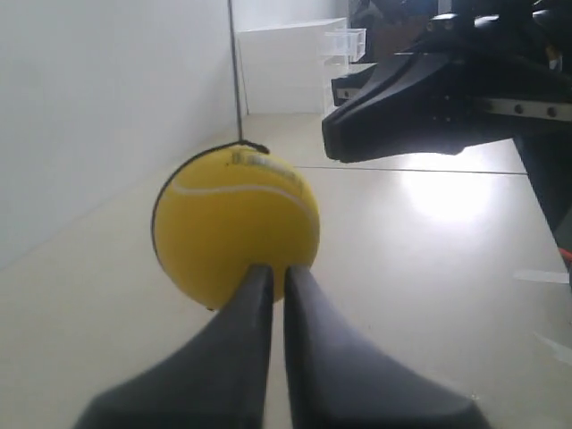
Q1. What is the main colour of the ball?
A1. The ball is mainly yellow.

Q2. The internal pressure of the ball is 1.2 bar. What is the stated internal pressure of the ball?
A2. The stated internal pressure of the ball is 1.2 bar.

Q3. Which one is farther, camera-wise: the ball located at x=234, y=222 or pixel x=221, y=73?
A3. Pixel x=221, y=73.

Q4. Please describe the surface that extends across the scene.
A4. The surface is pale and appears smooth.

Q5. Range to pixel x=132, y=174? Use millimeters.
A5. 835 millimetres.

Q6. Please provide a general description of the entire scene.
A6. A yellow ball with a curved white line is visible near the centre, against a pale surface. A black mechanical-looking object extends in from the upper right, and a white box-like object stands in the background. Two dark, blurred prongs rise from the bottom edge of the view.

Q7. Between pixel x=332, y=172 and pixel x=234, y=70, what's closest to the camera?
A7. Pixel x=332, y=172.

